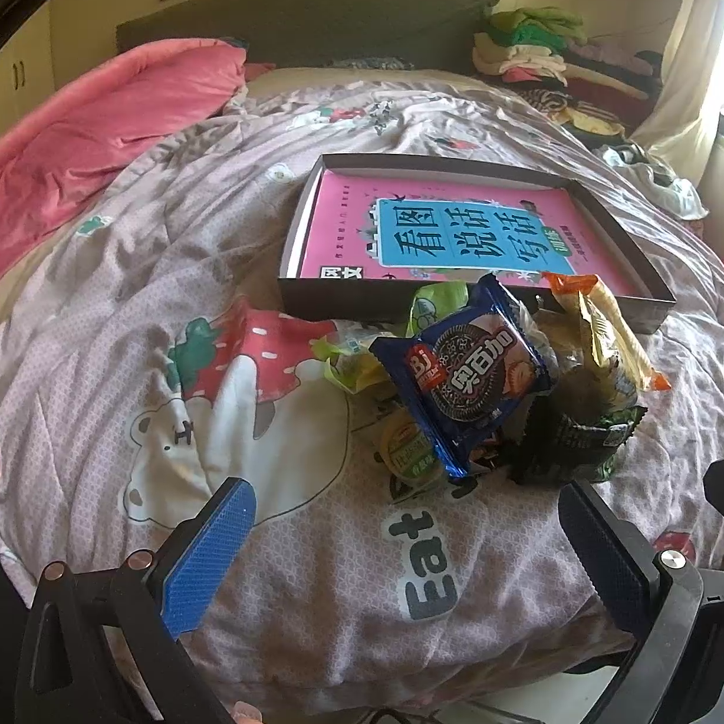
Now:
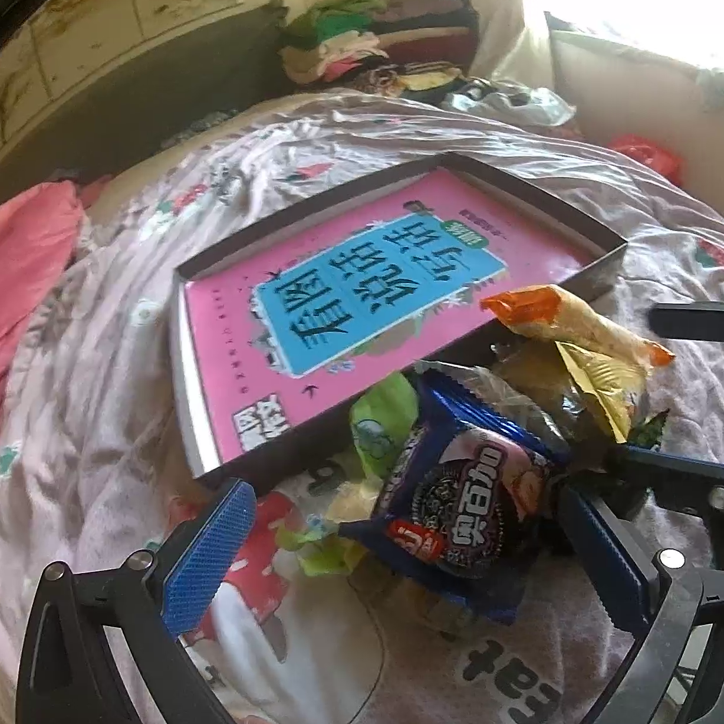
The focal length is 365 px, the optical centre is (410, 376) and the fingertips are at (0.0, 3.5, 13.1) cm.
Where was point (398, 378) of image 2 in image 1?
[462, 285]
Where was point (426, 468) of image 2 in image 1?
[458, 323]
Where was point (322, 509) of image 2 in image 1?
[362, 339]
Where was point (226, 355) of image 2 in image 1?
[335, 230]
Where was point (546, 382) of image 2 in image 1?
[563, 341]
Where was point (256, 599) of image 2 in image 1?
[266, 385]
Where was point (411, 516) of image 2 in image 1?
[433, 347]
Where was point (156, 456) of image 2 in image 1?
[239, 270]
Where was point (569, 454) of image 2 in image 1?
[558, 378]
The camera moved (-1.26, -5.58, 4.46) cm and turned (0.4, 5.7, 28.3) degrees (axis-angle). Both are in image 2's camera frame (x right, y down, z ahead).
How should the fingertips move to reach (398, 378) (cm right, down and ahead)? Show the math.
Match in image 1: (462, 285)
Lens distortion: small
Without the rotation = (462, 285) rotated by (-0.4, -5.7, -28.3) degrees = (378, 283)
Shift in y = 283 - 378 = -95 px
Pixels from centre = 283 - 376 = -93 px
Depth = (focal length · move down - pixels from centre · move ahead) / shift = (365 · (-5.58) - (-93) · 4.46) / (-95) = (-2036.7 - (-414.78)) / (-95) = -1621.92 / (-95) = 17.1 cm
Right of the camera = (x - centre x) · depth / focal length = (398 - 410) · 17.1 / 365 = -0.6 cm
Down from the camera = (y - centre y) · depth / focal length = (378 - 376) · 17.1 / 365 = 0.1 cm
From the fingertips = (right, down, depth) - fingertips = (-0.6, 0.1, 17.1) - (0.0, 3.5, 13.1) = (-0.6, -3.4, 4.0) cm
Between the fingers? no
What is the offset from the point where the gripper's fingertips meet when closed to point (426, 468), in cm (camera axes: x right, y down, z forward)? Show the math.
Match in image 1: (458, 323)
Lens distortion: small
Without the rotation = (458, 323) rotated by (-0.4, -5.7, -28.3) degrees = (393, 318)
Shift in y = 318 - 468 = -150 px
Pixels from centre = 318 - 376 = -58 px
Depth = (focal length · move down - pixels from centre · move ahead) / shift = (365 · (-5.58) - (-58) · 4.46) / (-150) = (-2036.7 - (-258.68)) / (-150) = -1778.02 / (-150) = 11.9 cm
Right of the camera = (x - centre x) · depth / focal length = (426 - 410) · 11.9 / 365 = 0.5 cm
Down from the camera = (y - centre y) · depth / focal length = (468 - 376) · 11.9 / 365 = 3.0 cm
From the fingertips = (right, down, depth) - fingertips = (0.5, 3.0, 11.9) - (0.0, 3.5, 13.1) = (0.5, -0.5, -1.2) cm
Between the fingers? yes
